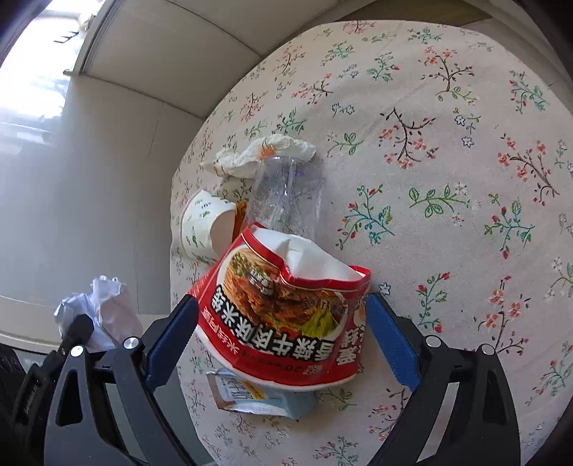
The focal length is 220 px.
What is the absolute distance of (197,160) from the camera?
1.169 feet

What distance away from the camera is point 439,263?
11.6 cm

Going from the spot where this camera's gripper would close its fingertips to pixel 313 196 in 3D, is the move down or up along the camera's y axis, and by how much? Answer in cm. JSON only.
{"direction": "up", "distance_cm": 7.2}

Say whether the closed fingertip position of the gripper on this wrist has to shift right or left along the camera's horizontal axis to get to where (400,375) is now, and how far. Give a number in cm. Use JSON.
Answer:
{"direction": "right", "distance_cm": 4.7}

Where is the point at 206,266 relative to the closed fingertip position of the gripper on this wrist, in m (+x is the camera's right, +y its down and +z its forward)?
(-0.103, 0.004, 0.156)

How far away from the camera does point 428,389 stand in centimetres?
4.3

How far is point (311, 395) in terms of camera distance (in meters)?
0.150

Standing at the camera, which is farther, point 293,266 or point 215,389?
point 215,389

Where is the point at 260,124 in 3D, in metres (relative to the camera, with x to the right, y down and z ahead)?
(-0.026, -0.136, 0.244)

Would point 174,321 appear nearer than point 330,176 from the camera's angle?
Yes

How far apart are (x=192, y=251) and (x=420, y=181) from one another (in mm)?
237

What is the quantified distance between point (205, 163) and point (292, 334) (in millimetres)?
220

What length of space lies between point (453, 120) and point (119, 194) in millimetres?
682

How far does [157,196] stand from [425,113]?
0.661 metres

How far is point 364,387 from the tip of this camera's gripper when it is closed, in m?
0.099

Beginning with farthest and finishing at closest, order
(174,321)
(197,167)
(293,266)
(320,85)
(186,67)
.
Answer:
(186,67) → (197,167) → (320,85) → (293,266) → (174,321)

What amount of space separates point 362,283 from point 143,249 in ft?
1.795

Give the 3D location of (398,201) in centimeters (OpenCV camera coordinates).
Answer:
(8.3, -2.5, 14.1)

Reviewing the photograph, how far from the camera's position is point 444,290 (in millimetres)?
110

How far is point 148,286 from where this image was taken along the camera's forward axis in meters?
0.461

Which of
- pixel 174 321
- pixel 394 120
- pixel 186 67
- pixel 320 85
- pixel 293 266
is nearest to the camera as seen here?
pixel 174 321

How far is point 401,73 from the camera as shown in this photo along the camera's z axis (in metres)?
0.137

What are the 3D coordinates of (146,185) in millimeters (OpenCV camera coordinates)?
(-402, -152, 555)

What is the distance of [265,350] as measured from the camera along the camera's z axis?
4.55 inches

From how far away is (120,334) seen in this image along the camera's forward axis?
114 millimetres

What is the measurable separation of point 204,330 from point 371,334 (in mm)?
117
